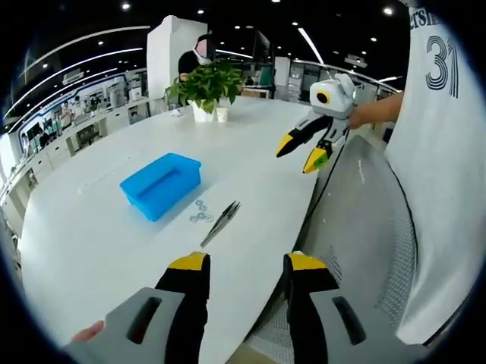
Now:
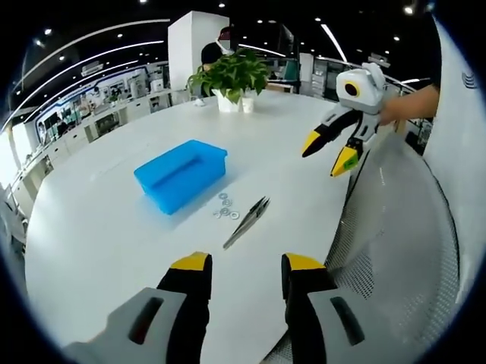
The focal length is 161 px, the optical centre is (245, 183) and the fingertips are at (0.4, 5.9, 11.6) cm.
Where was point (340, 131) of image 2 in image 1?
[312, 134]
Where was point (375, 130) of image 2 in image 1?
[343, 132]
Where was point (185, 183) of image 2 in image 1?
[166, 193]
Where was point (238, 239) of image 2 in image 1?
[212, 238]
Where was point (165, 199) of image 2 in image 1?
[149, 208]
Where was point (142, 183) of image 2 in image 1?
[127, 194]
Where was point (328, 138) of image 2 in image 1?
[300, 140]
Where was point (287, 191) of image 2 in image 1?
[256, 195]
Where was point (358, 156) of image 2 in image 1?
[328, 156]
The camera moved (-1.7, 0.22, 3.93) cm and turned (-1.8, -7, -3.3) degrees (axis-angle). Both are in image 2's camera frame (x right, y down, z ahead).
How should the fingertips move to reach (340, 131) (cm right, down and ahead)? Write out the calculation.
In image 1: (312, 134)
Lens distortion: too large to triangulate
Depth ≈ 22.7 cm
Right of the camera ≈ 16.0 cm
Down from the camera ≈ -8.7 cm
Offset = (right, down, depth) - fingertips = (16.0, -8.7, 22.7) - (0.4, 5.9, 11.6) = (15.6, -14.6, 11.1) cm
Between the fingers? no
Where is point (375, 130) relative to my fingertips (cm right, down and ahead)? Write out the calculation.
In image 1: (343, 132)
Lens distortion: too large to triangulate
Depth ≈ 17.7 cm
Right of the camera ≈ 20.0 cm
Down from the camera ≈ -8.2 cm
Offset = (right, down, depth) - fingertips = (20.0, -8.2, 17.7) - (0.4, 5.9, 11.6) = (19.6, -14.1, 6.1) cm
Between the fingers? no
